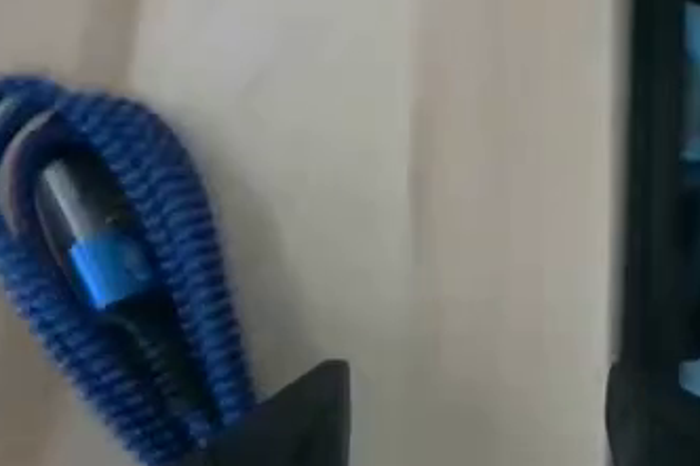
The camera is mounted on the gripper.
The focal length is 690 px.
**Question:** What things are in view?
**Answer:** In view are a coiled blue cable with a metal-tipped connector, a pale surface, a black edge on the right and two dark gripper fingers.

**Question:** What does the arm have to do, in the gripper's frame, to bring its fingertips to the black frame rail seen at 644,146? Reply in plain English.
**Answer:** To bring the fingertips to the black frame rail seen at 644,146, the gripper must move 1.7 inches to the right, 1.2 inches up and 2.5 inches forward.

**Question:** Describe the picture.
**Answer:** A blurry close-up shows a coiled blue cable with a shiny blue and silver connector on a pale surface, with dark gripper fingertips at the bottom and a black-edged object at the right.

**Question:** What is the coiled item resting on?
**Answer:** The coiled blue cable is resting on a pale, light-coloured surface.

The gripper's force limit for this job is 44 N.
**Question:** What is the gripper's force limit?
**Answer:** The gripper's force limit is 44 N.

